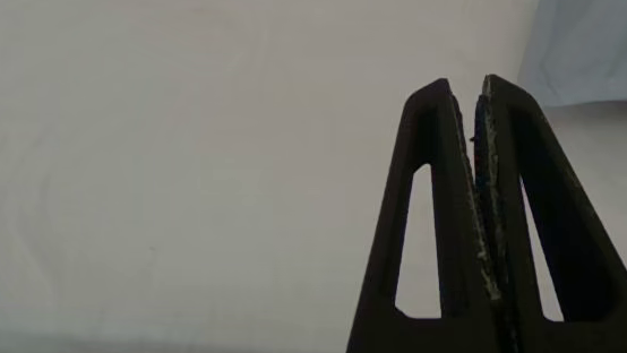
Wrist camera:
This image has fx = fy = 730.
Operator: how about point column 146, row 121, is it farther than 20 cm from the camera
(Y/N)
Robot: Y
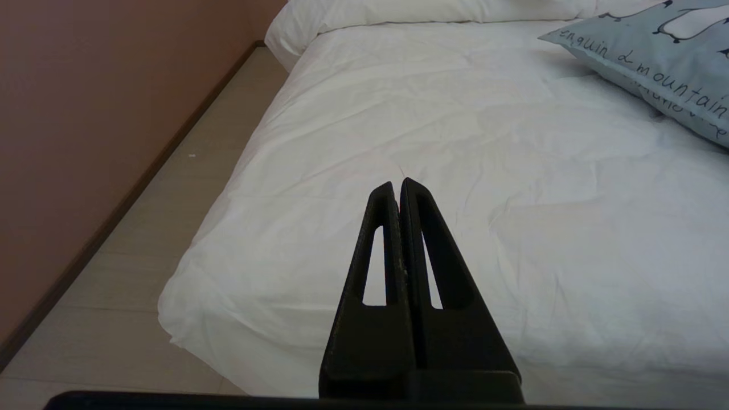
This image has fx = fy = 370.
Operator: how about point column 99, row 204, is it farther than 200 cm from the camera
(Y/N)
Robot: N
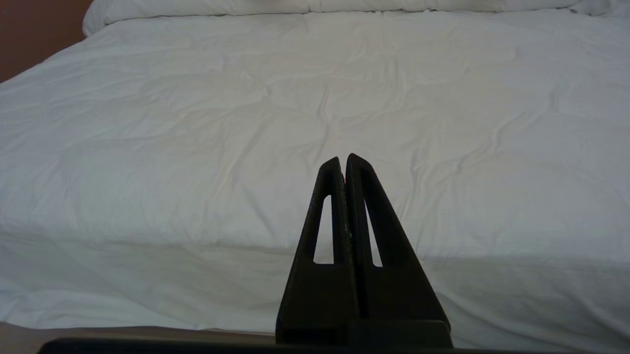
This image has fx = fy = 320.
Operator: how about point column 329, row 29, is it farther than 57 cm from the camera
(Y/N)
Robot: Y
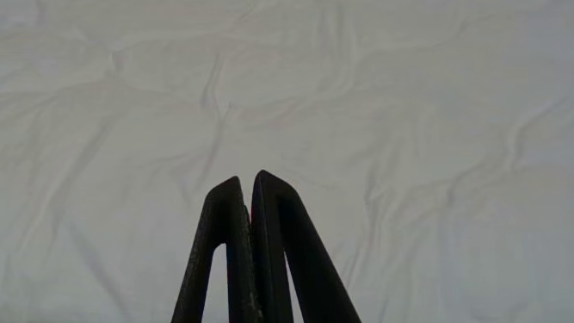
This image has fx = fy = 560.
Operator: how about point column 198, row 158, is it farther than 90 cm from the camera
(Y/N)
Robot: N
